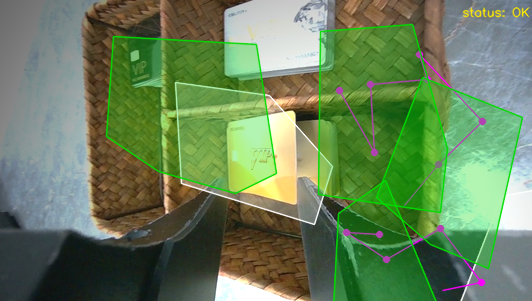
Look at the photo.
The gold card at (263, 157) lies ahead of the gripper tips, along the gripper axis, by 3.6 centimeters.
